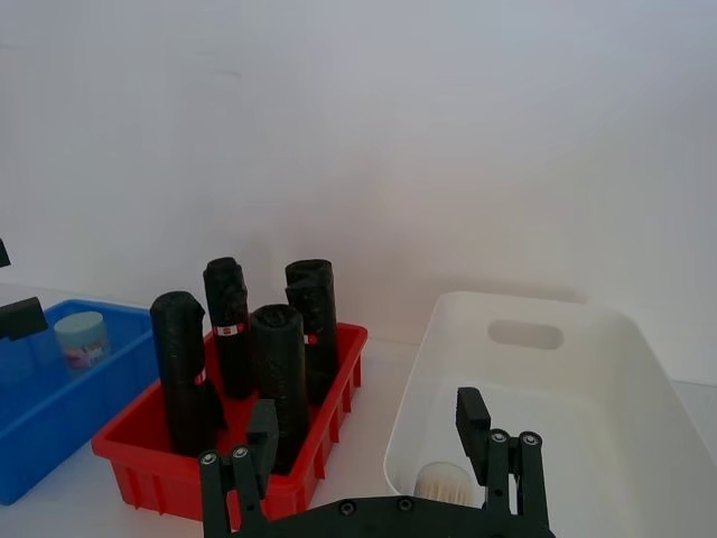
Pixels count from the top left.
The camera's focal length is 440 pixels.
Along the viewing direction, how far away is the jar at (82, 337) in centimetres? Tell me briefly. From the lens, the jar at (82, 337) is about 48.9cm away.
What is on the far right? A white plastic bin
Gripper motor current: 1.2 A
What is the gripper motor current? The gripper motor current is 1.2 A.
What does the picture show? A robot gripper faces three plastic containers, coloured blue, red and white, with various items inside them.
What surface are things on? A white tabletop
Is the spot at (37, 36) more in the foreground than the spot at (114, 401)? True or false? False.
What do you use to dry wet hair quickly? A hair dryer
